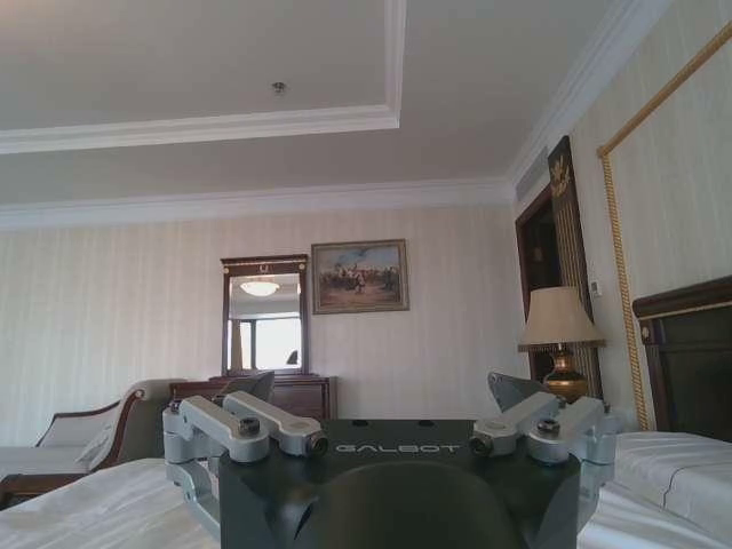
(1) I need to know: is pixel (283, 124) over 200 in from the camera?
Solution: No.
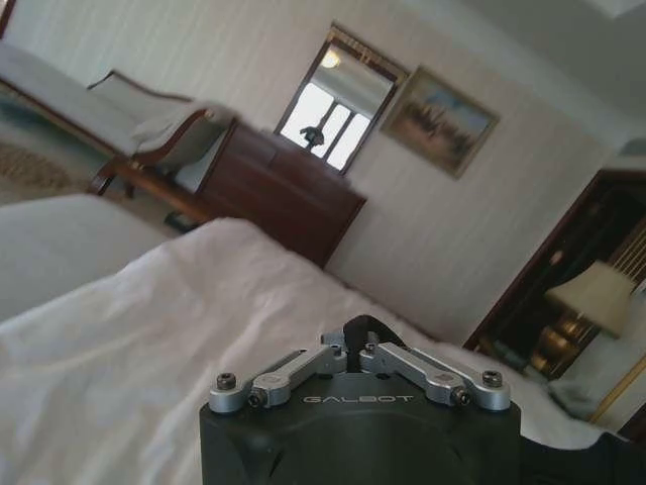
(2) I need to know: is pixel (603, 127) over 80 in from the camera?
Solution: Yes.
